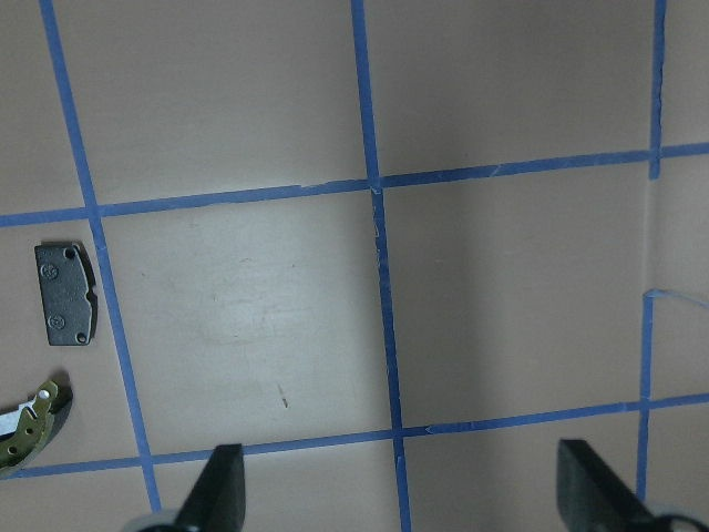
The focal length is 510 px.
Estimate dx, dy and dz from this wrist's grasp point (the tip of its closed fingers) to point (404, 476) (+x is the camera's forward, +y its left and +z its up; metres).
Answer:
(0.347, -0.034, -0.148)

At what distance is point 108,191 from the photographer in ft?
1.417

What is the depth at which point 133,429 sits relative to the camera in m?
0.484

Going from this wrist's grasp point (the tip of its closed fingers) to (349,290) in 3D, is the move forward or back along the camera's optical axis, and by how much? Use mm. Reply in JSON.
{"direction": "forward", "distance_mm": 300}

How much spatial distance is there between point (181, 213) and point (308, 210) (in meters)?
0.109

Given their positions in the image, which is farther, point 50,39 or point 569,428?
point 569,428

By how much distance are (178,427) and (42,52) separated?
341mm

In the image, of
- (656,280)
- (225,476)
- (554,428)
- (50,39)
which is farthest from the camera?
(554,428)

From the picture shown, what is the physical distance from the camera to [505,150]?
0.437 meters

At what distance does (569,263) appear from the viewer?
1.518ft

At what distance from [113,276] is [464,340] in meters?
0.319

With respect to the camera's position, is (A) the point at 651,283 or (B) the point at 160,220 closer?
(B) the point at 160,220

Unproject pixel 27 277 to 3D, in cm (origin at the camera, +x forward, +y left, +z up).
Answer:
(44.6, 28.7, -0.8)

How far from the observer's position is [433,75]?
421 mm

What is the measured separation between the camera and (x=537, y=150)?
438 mm

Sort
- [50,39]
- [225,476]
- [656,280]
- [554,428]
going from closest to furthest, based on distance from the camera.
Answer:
[225,476] < [50,39] < [656,280] < [554,428]

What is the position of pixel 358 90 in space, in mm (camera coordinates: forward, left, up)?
(422, -1, 146)

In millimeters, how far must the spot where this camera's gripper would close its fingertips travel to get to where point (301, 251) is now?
305

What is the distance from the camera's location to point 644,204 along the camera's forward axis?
0.453m

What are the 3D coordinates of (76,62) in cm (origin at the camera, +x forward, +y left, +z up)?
(40.8, 22.3, 16.4)

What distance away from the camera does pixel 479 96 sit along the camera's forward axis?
42.7 centimetres

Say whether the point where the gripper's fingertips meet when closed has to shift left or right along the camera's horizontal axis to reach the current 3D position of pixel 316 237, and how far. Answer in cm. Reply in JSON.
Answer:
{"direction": "left", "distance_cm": 4.8}

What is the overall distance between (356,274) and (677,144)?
0.981 ft

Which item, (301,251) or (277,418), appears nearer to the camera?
(301,251)

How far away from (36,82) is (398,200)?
0.308 m

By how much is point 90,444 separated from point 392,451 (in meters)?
0.288

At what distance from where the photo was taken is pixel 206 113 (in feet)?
1.382
